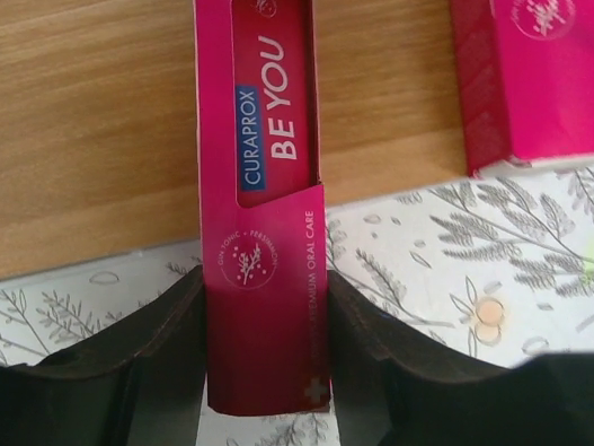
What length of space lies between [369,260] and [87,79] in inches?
5.04

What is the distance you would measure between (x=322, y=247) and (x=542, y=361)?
9.7cm

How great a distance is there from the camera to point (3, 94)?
0.161 metres

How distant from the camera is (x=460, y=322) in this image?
0.173 m

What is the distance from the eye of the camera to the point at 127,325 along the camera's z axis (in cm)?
9.2

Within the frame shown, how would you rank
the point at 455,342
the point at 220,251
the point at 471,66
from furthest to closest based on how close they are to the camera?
1. the point at 455,342
2. the point at 471,66
3. the point at 220,251

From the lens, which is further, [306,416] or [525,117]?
[306,416]

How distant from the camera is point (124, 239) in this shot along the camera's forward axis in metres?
0.159

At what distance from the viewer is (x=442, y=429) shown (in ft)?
0.172

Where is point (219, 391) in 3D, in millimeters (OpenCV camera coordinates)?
(-23, 49, 126)

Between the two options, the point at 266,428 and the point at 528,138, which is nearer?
the point at 528,138

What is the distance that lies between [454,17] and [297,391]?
13.9 centimetres

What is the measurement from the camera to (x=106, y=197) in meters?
0.160

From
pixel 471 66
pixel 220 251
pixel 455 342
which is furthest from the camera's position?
pixel 455 342

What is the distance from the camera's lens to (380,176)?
0.535 ft

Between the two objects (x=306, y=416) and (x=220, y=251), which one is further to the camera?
(x=306, y=416)

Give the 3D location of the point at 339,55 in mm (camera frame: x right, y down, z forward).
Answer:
(16, -62, 165)

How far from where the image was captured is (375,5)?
16.7 cm

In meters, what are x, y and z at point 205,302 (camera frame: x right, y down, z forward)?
(-0.027, 0.023, 0.127)

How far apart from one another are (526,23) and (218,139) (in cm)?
9.5

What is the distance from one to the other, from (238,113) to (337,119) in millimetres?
45

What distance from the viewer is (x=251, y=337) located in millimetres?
127
